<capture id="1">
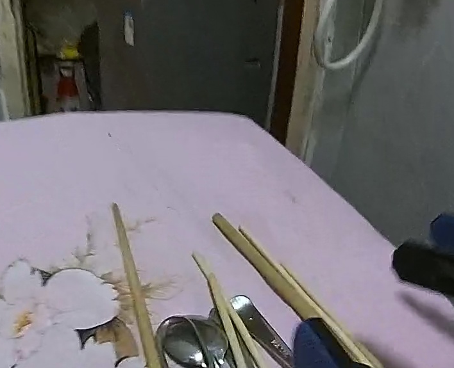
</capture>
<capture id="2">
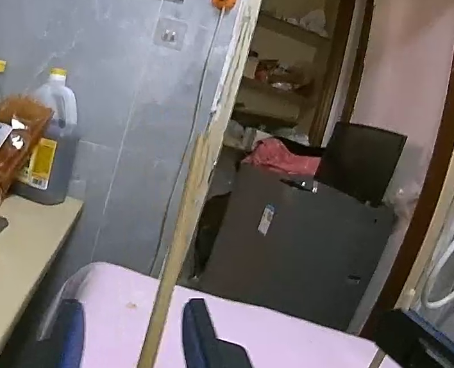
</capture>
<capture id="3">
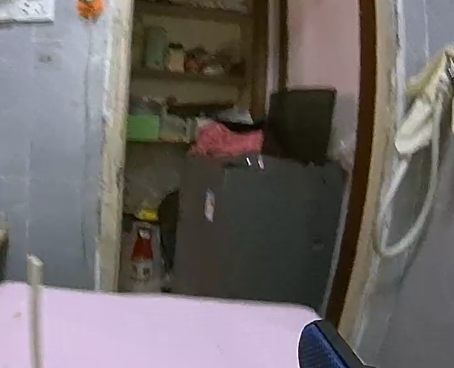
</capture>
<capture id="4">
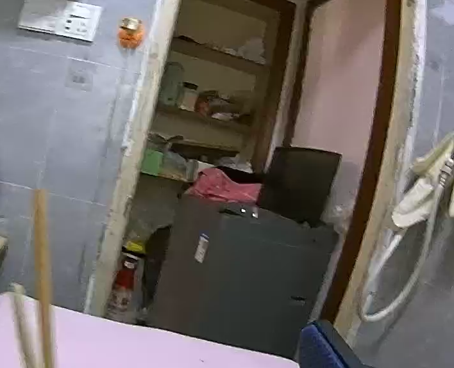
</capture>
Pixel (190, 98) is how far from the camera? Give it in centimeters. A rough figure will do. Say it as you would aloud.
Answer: two hundred eighteen centimetres
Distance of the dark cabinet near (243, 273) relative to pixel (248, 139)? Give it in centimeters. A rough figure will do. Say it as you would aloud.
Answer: one hundred ten centimetres
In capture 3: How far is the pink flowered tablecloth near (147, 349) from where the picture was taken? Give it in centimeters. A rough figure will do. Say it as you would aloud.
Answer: forty-one centimetres
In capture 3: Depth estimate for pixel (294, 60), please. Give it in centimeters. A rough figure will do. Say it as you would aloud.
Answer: one hundred ninety-two centimetres
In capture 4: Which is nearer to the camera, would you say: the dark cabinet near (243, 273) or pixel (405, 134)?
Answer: pixel (405, 134)
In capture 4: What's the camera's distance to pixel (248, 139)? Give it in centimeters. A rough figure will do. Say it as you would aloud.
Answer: two hundred thirty centimetres
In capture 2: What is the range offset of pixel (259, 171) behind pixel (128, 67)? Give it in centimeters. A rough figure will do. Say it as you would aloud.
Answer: seventy-nine centimetres
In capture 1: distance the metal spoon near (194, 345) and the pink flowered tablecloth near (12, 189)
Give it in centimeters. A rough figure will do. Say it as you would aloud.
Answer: twenty-one centimetres
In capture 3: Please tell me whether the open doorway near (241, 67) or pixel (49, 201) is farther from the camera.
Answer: the open doorway near (241, 67)
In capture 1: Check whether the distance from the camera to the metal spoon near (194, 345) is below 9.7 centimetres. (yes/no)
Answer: no
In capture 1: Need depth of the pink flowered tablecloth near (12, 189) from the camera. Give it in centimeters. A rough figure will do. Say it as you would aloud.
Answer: thirty centimetres
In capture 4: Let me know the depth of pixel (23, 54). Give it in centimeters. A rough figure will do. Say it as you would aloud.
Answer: seventy-three centimetres
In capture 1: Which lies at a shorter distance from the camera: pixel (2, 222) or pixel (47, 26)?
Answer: pixel (2, 222)
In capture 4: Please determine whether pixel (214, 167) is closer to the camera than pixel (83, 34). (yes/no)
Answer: no
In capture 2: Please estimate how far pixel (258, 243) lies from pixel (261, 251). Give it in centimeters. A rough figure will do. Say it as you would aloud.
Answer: five centimetres
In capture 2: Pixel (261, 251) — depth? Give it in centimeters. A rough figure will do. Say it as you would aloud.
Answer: one hundred thirty-four centimetres
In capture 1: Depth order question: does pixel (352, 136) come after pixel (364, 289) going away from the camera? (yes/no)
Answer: yes
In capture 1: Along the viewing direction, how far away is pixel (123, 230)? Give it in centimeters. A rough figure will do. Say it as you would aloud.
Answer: twenty-eight centimetres
